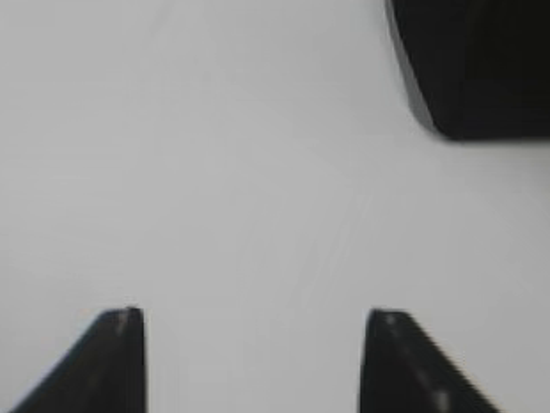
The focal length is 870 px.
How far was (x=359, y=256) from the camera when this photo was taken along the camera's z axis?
39.3cm

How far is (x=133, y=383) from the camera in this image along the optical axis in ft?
0.35

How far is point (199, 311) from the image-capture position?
372 mm

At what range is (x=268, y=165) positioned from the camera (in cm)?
42.4

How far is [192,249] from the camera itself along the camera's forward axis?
0.39 meters

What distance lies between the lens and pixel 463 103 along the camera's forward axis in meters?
0.41

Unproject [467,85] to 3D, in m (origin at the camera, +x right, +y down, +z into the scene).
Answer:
(0.089, -0.056, 0.405)

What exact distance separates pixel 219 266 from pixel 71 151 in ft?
0.32

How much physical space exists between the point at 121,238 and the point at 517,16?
199 millimetres

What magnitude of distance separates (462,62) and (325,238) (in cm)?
10.2

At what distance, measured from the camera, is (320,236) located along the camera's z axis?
15.72 inches

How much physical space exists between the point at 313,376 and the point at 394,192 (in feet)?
0.34

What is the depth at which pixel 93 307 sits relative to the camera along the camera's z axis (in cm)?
37.0

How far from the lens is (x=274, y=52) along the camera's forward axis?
1.553 feet

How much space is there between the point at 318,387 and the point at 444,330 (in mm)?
60

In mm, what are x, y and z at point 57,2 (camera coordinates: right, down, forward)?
(-124, -117, 488)

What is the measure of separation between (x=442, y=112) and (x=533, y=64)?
5.0 centimetres

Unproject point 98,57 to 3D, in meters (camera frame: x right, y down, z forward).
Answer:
(-0.096, -0.081, 0.463)
